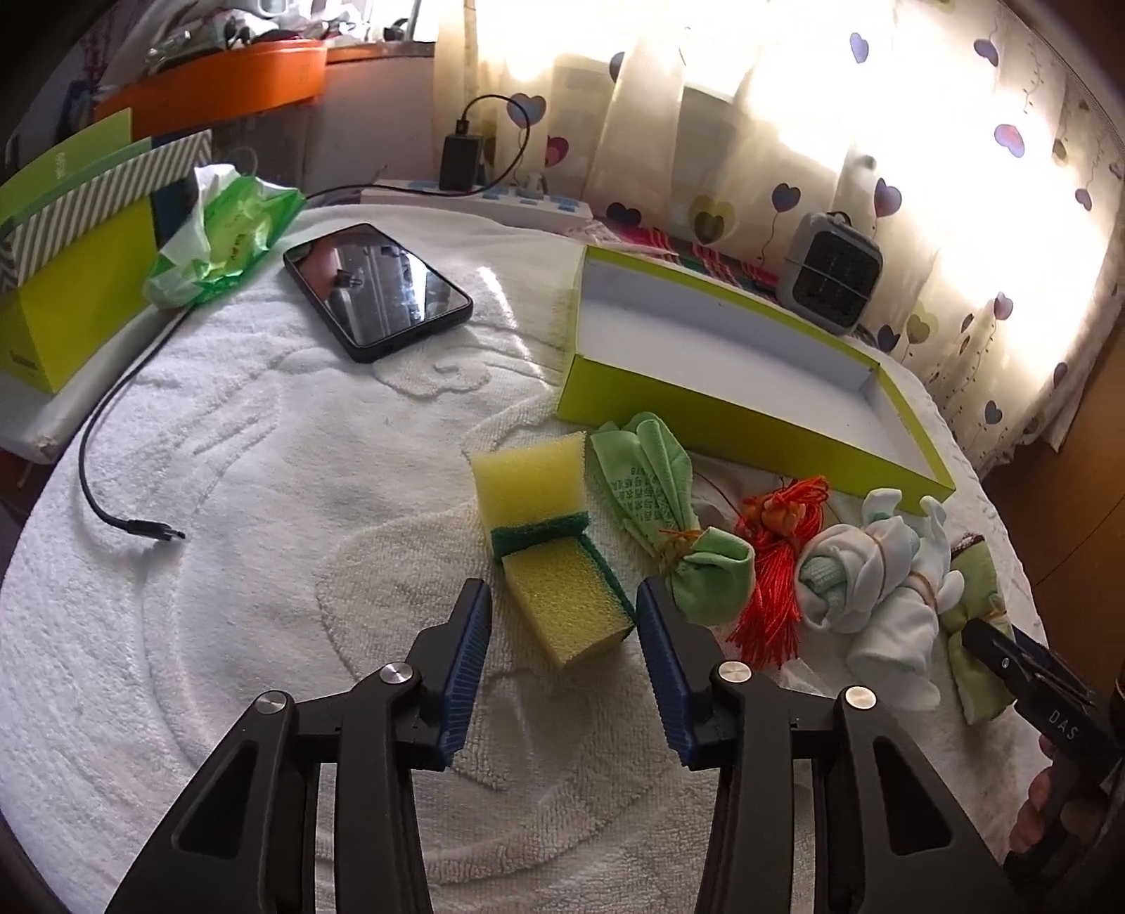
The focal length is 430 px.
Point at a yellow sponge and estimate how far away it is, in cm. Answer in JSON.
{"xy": [576, 607], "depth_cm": 11.5}
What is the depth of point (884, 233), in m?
0.437
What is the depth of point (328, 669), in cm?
10.9
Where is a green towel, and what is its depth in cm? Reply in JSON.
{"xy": [642, 467], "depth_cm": 15.9}
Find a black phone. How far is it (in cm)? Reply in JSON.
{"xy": [377, 293], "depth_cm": 21.9}
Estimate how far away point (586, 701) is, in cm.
12.3
